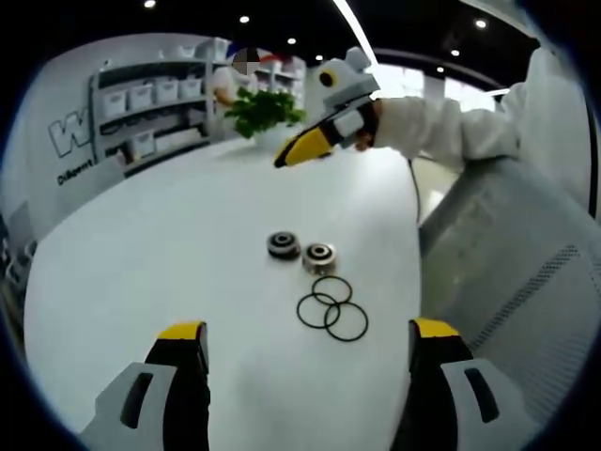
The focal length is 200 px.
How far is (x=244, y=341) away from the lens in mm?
158

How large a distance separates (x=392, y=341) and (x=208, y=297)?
0.651 feet

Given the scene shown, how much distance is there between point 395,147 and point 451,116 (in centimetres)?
10.2

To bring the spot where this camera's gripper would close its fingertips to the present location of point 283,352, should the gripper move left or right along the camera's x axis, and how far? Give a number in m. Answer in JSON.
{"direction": "left", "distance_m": 0.023}

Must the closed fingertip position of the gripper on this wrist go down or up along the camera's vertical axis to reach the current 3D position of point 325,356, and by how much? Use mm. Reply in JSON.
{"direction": "down", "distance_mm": 51}

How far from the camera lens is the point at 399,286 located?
0.215 metres

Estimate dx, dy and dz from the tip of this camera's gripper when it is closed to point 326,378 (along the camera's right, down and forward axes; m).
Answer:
(0.014, 0.063, 0.016)

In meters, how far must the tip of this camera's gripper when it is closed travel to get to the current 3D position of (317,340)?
0.063

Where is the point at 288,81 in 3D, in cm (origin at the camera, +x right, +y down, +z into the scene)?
(-36.0, -319.4, 339.0)

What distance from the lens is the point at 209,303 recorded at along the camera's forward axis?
7.50 inches

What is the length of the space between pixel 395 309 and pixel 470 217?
0.193m

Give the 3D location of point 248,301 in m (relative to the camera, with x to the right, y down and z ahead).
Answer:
(-0.061, 0.075, 0.197)

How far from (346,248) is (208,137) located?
253.3 centimetres

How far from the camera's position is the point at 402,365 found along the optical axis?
0.441 feet

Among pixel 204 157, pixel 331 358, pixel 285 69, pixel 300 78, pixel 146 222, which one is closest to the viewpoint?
pixel 331 358

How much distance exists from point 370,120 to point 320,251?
0.174 m

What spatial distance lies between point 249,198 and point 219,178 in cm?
20.4

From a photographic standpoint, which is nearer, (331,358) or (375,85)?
(331,358)

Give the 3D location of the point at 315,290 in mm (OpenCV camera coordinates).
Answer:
(10, 66, 213)

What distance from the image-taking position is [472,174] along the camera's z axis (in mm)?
224

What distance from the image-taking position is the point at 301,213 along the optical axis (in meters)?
0.355

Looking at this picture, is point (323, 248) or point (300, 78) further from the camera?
point (300, 78)

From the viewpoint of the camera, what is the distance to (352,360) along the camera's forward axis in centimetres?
14.5

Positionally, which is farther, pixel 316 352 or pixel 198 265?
pixel 198 265

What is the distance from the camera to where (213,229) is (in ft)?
1.014

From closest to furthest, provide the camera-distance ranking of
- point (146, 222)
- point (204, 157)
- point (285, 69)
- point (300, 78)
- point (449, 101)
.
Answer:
1. point (449, 101)
2. point (146, 222)
3. point (204, 157)
4. point (285, 69)
5. point (300, 78)

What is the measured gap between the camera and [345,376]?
13.2 centimetres
